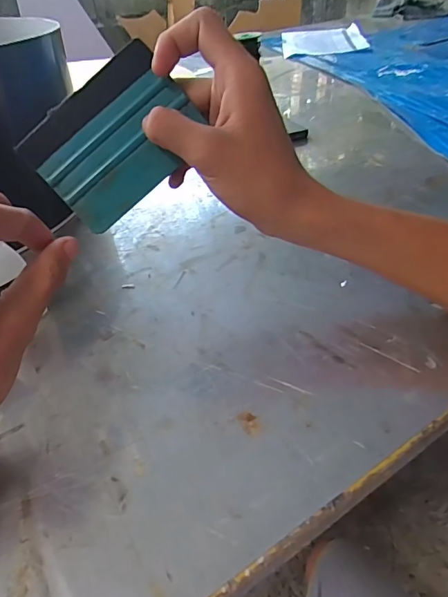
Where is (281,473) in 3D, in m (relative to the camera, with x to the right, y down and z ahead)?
(0.028, 0.084, 0.203)

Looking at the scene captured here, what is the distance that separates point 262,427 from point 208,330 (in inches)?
3.25

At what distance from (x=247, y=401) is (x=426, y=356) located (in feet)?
0.374

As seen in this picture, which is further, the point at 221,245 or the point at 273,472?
the point at 221,245

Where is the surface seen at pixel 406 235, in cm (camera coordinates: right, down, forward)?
(10.2, -3.5, 23.5)

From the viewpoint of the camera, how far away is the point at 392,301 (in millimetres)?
297

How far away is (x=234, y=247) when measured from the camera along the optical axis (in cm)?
36.7

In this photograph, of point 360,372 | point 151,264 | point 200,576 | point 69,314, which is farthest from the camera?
point 151,264

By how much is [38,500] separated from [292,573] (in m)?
0.798

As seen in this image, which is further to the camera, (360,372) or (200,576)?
(360,372)

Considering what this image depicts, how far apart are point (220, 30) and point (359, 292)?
7.49 inches

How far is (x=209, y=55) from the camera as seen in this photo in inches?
9.11

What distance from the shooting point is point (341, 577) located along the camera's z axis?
1.976ft

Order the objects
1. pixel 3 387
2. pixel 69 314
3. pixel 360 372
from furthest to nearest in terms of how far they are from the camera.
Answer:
pixel 69 314
pixel 360 372
pixel 3 387

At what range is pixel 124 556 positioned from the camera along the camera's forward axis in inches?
7.08

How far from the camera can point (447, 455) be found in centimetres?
97.0

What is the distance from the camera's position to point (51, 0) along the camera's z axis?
1.615 metres

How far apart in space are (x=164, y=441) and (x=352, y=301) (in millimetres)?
163

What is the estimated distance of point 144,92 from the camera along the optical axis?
0.251m

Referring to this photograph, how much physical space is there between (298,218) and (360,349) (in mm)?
91

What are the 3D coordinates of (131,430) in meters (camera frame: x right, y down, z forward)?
(-0.049, 0.071, 0.227)

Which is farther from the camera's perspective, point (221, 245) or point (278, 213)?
point (221, 245)

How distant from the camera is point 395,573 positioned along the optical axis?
80.8cm
